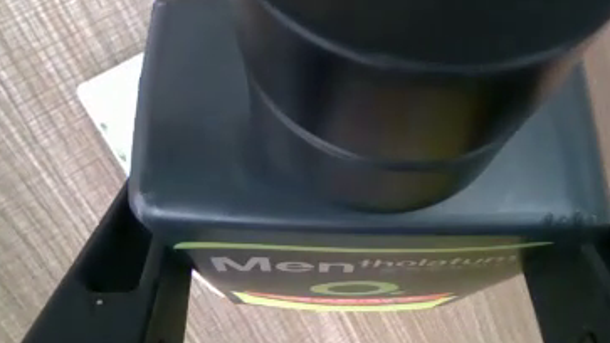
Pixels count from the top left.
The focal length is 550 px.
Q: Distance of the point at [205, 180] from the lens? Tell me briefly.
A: Relative to the camera, the point at [205, 180] sits at a depth of 3.0 in.
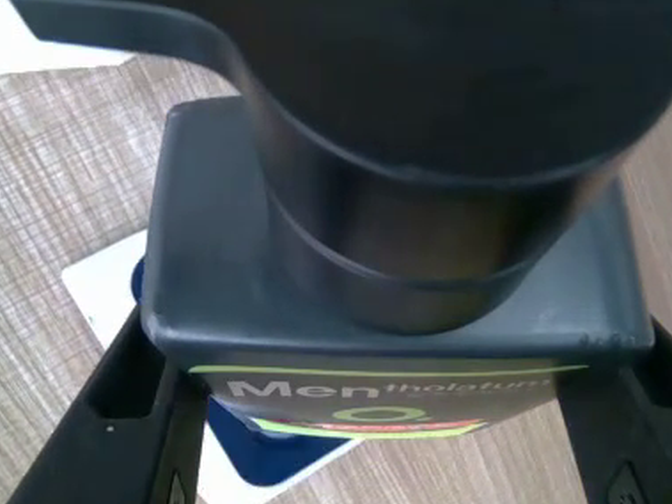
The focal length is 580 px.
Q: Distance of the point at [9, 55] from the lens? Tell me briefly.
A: Relative to the camera, the point at [9, 55] sits at a depth of 7.7 in.
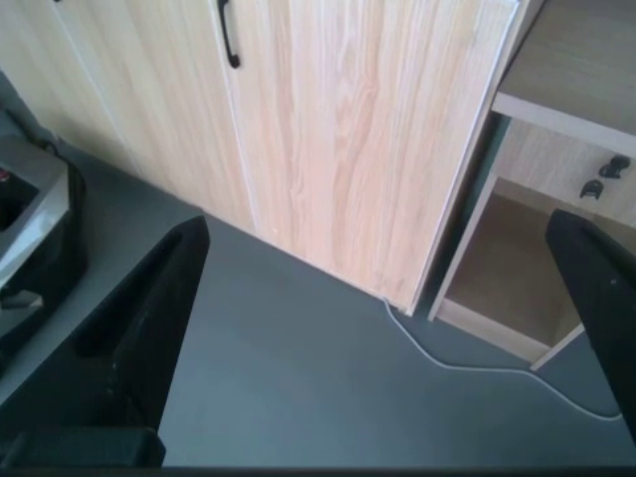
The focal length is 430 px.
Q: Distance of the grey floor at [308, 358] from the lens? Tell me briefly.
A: Relative to the camera, the grey floor at [308, 358] sits at a depth of 40.4 in.
